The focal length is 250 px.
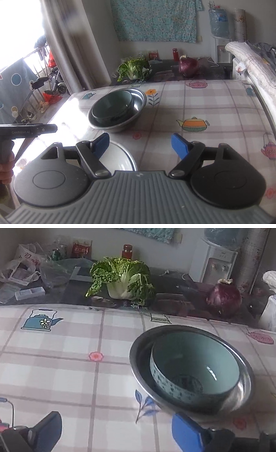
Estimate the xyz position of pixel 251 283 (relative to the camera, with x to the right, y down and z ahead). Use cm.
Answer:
(99.7, -51.0, 195.5)

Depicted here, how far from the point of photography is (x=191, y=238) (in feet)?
6.220

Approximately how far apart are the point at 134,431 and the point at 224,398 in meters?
0.109

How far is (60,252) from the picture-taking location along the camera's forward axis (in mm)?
1708

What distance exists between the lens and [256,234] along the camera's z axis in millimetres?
1707

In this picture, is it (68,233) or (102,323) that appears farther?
(68,233)

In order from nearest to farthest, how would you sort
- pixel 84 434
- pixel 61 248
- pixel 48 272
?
pixel 84 434, pixel 48 272, pixel 61 248

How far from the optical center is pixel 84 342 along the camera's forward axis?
373 millimetres

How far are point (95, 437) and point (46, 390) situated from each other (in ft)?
0.295

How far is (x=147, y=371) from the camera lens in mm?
286

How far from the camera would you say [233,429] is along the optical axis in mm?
285

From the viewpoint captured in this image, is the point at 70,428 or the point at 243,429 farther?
the point at 243,429

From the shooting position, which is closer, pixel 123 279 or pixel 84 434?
pixel 84 434

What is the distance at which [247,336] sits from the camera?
1.579 feet

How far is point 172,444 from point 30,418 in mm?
165

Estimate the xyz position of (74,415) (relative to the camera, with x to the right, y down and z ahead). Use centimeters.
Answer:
(-7.3, 8.7, 26.6)

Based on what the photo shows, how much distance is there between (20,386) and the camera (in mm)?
282

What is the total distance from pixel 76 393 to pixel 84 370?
43 millimetres

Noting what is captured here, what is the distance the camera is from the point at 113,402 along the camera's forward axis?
29.3 centimetres

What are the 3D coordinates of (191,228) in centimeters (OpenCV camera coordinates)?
(45.7, -91.7, 184.4)

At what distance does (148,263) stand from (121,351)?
1.787 m

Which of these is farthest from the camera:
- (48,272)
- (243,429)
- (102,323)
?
(48,272)

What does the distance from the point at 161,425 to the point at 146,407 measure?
3.1cm
